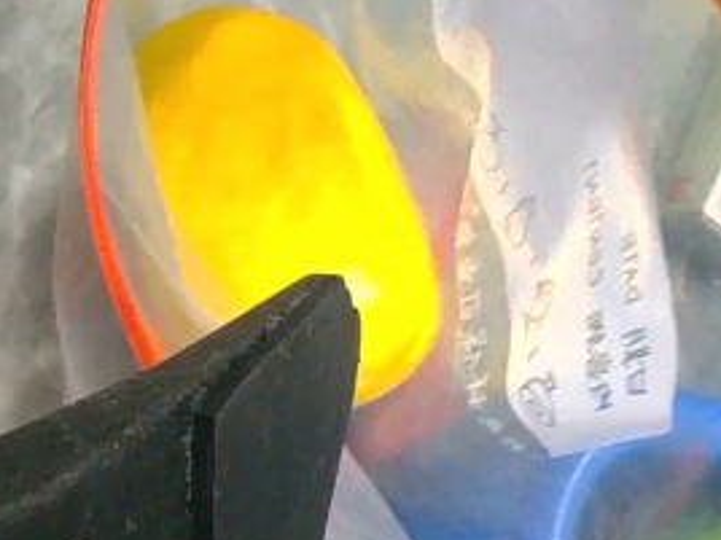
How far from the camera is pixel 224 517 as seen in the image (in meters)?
0.111

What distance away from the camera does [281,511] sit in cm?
12.6

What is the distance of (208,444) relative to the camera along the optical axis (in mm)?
107

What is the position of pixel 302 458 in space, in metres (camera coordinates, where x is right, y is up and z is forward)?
(-0.005, -0.020, 0.133)

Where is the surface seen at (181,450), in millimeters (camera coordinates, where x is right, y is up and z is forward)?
(-14, -15, 103)

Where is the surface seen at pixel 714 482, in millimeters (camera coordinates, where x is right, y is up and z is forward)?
(110, -67, 356)

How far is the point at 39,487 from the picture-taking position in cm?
9.2

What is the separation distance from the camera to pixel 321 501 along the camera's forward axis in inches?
5.61

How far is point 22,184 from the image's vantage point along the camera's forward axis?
36.4 centimetres

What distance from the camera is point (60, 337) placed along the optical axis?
0.369 m

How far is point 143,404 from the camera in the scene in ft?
0.365

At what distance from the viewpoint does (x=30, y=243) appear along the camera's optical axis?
14.39 inches
